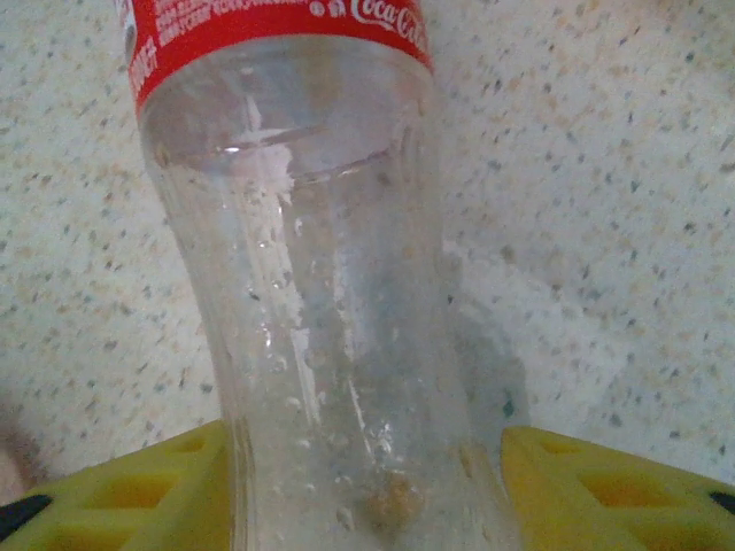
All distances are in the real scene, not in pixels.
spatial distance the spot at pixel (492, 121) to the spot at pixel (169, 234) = 3.8 inches.
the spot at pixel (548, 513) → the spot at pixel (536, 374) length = 2.3 inches.
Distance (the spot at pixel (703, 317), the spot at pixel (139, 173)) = 6.4 inches.
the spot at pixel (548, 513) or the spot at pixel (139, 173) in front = The spot at pixel (548, 513).
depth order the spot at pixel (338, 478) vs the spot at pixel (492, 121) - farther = The spot at pixel (492, 121).
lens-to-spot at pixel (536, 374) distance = 4.8 inches.
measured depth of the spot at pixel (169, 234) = 5.2 inches.
